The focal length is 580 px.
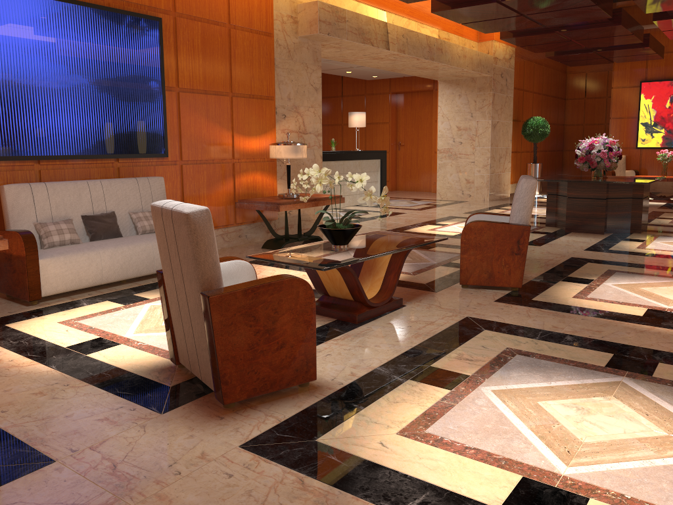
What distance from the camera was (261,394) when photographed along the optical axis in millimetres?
2807

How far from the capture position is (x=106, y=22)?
5618 millimetres

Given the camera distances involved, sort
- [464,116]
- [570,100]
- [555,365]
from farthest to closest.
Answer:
[570,100]
[464,116]
[555,365]

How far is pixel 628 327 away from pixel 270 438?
2.71 metres

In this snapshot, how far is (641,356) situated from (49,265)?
4297mm

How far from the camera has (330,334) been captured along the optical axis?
386 cm

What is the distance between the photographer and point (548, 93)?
16.9m

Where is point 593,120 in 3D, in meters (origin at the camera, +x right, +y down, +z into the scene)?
(7.94, -3.35, 17.98)

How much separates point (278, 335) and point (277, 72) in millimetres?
5576

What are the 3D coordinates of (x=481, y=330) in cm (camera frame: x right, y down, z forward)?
(97, 68, 392)

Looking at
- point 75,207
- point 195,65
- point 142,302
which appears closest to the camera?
point 142,302

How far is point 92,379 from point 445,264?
391 cm

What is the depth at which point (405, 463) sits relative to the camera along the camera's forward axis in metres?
2.28

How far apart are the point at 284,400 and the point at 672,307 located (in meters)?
3.24

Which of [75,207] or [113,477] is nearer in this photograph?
[113,477]

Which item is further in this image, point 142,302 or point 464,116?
point 464,116

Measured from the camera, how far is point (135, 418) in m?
2.67

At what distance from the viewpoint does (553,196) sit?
8808 millimetres

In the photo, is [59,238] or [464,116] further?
[464,116]

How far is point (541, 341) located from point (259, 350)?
6.26 feet

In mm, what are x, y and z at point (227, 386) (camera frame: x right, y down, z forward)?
(-504, 727, 2697)

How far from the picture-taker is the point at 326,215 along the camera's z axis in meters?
10.6

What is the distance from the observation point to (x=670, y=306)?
176 inches
